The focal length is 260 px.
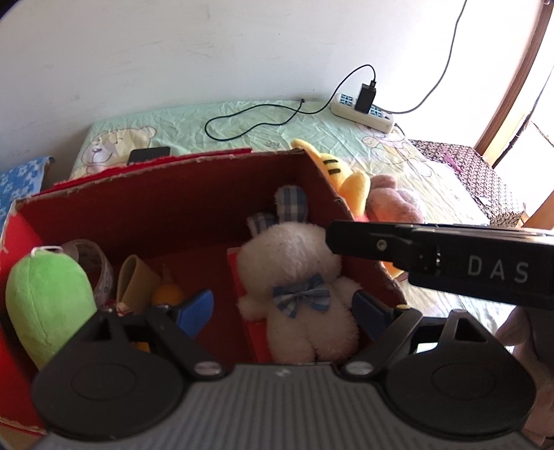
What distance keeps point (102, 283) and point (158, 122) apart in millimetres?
388

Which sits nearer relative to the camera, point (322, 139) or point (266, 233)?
point (266, 233)

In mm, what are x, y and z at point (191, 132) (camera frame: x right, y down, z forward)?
(-176, -184, 438)

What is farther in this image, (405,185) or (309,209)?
(405,185)

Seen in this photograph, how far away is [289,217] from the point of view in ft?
0.770

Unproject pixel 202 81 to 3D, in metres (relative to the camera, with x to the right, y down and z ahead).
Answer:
(-0.182, -0.327, 0.477)

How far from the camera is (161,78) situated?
16.92 inches

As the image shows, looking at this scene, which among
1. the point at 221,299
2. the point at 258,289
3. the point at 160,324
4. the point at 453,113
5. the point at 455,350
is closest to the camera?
the point at 455,350

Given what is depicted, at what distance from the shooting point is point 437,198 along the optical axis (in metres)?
0.457

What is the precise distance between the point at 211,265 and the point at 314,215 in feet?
0.418

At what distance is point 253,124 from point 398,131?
39.0 centimetres

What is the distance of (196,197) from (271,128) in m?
0.320

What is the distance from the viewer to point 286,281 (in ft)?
0.576

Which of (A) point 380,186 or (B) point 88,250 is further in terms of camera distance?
(A) point 380,186

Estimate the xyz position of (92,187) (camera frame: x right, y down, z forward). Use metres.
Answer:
(-0.158, -0.034, 0.165)

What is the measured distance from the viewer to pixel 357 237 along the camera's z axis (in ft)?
0.373

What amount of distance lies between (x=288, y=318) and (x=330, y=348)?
37mm

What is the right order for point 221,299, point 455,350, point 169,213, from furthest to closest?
1. point 221,299
2. point 169,213
3. point 455,350

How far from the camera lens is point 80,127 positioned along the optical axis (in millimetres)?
414

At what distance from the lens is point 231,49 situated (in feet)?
1.453

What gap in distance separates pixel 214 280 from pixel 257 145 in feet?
0.902

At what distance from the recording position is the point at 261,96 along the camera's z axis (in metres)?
0.566

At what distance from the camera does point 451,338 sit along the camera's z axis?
0.219ft
